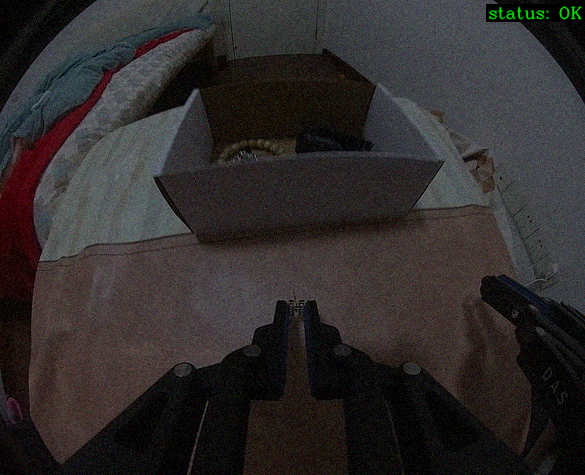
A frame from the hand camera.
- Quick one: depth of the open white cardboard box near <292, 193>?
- 13.6 centimetres.
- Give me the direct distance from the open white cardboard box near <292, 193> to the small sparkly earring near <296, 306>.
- 7.3 centimetres.
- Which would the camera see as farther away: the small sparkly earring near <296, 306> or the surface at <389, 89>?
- The surface at <389, 89>.
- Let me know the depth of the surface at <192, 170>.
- 10.6 centimetres.
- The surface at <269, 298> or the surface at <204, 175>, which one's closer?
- The surface at <204, 175>.
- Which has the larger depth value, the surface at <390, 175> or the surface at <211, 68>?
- The surface at <211, 68>.
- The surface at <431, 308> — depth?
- 14.6 centimetres.
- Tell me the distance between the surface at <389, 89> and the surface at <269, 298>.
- 140.7 centimetres.
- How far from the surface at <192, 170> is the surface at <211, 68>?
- 217.8 centimetres.
